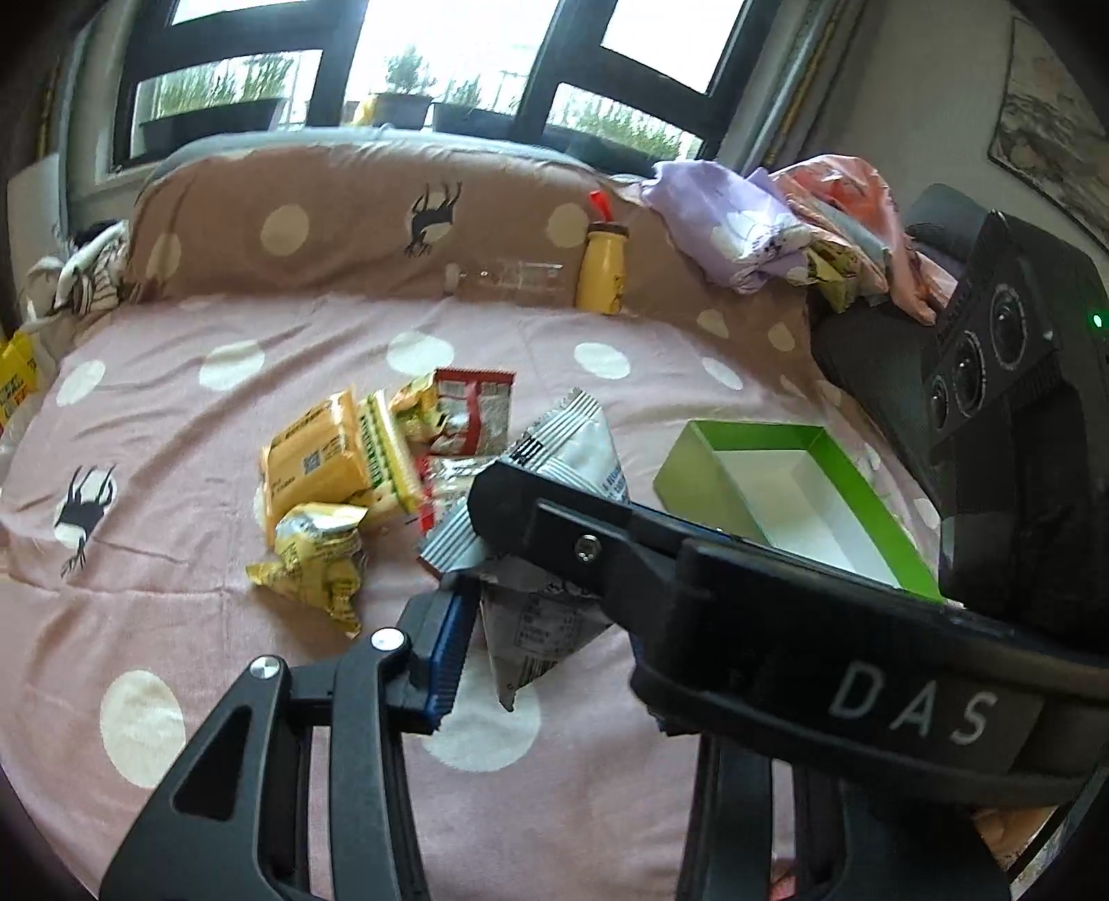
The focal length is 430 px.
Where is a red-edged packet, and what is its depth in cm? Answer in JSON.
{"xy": [475, 398], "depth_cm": 31.9}
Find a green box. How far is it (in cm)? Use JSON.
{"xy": [783, 486], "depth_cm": 41.1}
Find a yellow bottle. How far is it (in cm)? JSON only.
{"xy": [602, 267], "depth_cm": 57.4}
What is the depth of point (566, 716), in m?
0.20
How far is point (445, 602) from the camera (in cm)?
8.0
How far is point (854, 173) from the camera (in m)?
0.60
